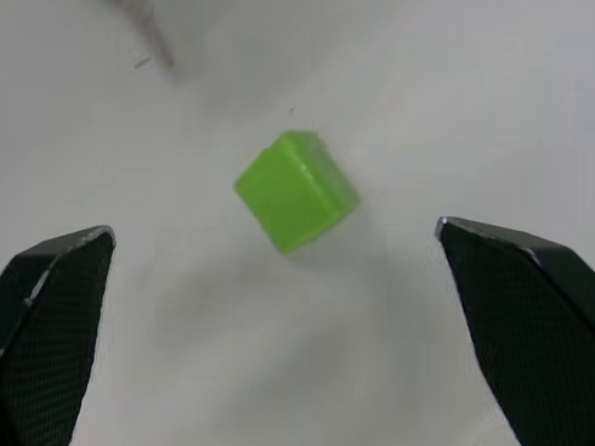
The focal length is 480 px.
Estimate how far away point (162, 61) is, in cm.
16.8
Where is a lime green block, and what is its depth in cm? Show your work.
Position in the image: (295, 188)
Endpoints: (266, 148), (325, 230)
Apparent span = sqrt((325 - 266)**2 + (230 - 148)**2) = 101 px
Real span ~ 3.0 cm
Distance from the camera = focal length * real span / apparent span = 480 * 3.0 / 101 = 14.3 cm
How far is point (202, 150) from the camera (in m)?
0.162
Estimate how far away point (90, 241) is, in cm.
9.0
